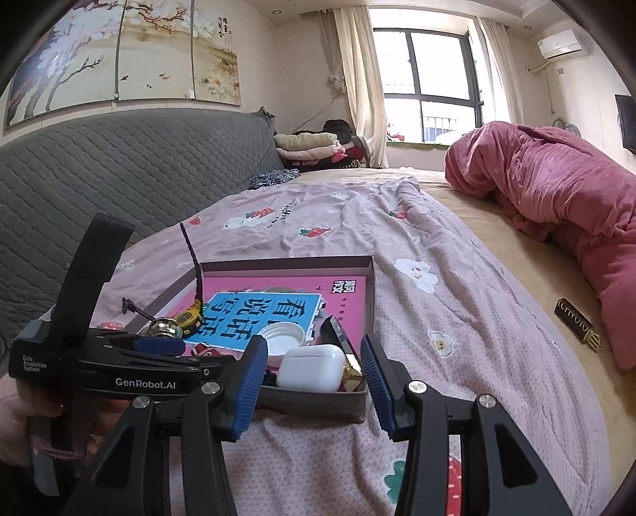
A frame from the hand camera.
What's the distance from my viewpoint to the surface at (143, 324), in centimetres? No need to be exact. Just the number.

28

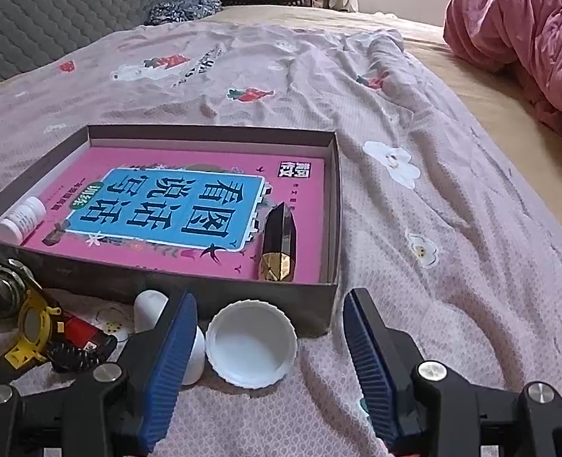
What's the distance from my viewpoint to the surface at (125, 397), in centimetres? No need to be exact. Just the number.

7

